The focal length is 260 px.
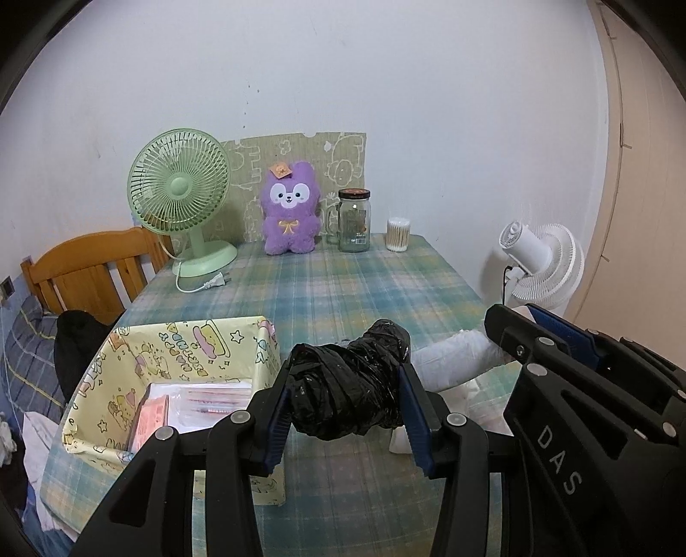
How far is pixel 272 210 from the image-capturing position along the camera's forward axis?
1.851 feet

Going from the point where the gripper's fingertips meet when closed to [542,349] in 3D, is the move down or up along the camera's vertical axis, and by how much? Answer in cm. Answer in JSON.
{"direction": "up", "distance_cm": 1.7}

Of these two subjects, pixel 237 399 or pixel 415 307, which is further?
pixel 415 307

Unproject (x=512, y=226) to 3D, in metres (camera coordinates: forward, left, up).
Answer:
(0.623, -0.474, 0.210)

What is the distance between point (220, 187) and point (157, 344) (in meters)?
0.355

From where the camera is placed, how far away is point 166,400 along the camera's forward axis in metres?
0.245

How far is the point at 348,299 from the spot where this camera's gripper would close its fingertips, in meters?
0.321

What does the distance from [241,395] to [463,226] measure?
2.479ft

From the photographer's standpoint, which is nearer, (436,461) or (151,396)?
(436,461)

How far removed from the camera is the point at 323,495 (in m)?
0.188

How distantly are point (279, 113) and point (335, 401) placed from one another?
2.164 feet

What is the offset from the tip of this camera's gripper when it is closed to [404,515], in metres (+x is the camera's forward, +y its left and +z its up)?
(0.039, -0.051, -0.153)

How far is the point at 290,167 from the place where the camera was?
0.574m

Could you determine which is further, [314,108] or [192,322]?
[314,108]

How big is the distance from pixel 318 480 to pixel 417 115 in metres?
0.766

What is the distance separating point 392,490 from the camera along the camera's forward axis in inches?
7.54

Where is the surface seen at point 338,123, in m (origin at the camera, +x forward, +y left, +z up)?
(0.545, 0.019, 0.435)

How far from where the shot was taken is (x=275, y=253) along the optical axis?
1.970 ft

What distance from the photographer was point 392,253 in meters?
0.607

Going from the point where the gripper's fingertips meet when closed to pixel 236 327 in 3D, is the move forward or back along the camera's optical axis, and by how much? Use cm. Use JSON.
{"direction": "forward", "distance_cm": 11.2}

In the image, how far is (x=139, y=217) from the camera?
1.247 feet

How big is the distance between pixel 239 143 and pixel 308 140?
0.175 metres

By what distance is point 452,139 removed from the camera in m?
0.590

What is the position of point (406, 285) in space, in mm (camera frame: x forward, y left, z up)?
(488, -114, 28)

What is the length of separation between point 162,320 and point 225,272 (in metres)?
0.187

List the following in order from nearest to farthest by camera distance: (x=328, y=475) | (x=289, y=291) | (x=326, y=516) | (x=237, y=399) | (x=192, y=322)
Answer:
1. (x=326, y=516)
2. (x=328, y=475)
3. (x=192, y=322)
4. (x=237, y=399)
5. (x=289, y=291)

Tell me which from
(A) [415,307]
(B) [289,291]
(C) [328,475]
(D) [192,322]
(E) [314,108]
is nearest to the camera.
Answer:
(C) [328,475]
